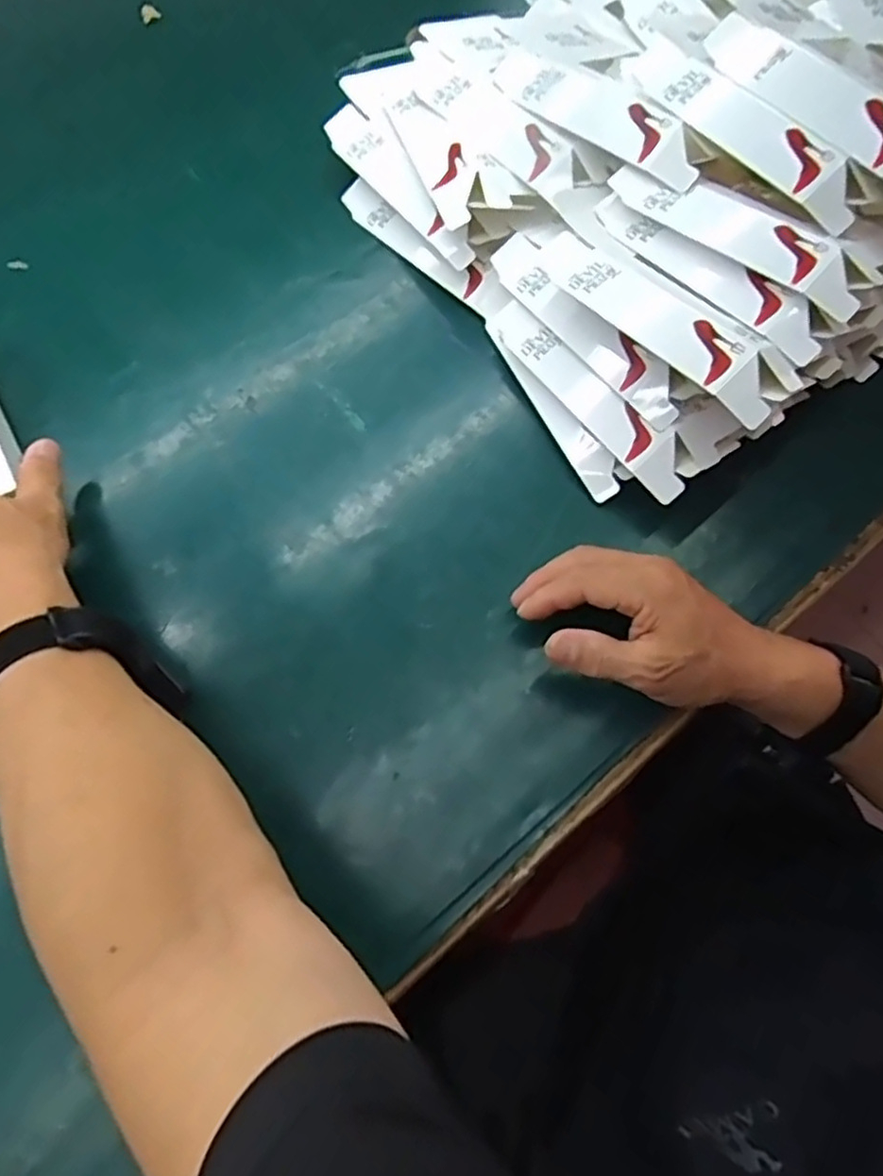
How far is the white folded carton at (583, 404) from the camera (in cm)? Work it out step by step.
Edges: (498, 312), (684, 487)
Physical size ≈ 17.9 cm
Apparent size = √((684 - 498)² + (487 - 312)²) = 255 px
Focal length ≈ 700 px
Depth = focal length · physical size / apparent size = 700 · 17.9 / 255 = 49.1 cm
